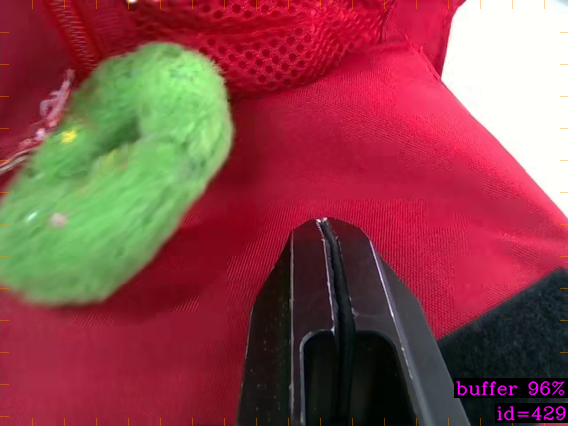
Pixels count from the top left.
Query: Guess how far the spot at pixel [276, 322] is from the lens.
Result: Looks like 60 mm.
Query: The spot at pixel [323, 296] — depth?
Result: I'd say 63 mm.
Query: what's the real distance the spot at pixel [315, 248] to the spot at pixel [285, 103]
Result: Close to 65 mm.
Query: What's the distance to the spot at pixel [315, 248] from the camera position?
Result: About 75 mm from the camera.
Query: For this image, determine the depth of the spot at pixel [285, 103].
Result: About 121 mm from the camera.
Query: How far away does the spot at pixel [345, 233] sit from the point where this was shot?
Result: I'd say 80 mm.
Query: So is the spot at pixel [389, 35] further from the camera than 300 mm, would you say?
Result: no
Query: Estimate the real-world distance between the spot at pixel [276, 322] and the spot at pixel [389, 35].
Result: roughly 126 mm
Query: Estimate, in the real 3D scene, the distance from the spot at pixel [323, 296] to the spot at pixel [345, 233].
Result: Roughly 21 mm.
